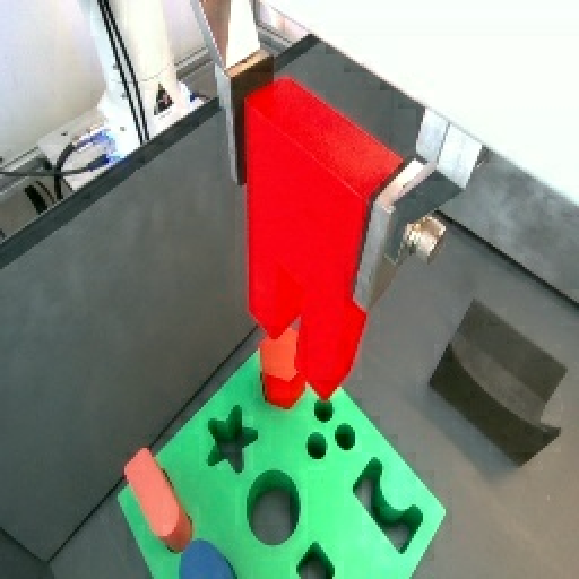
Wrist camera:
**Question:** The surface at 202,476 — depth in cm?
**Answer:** 35.9

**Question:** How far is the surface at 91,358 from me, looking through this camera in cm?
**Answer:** 38.6

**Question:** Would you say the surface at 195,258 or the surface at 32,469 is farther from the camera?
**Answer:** surface at 195,258

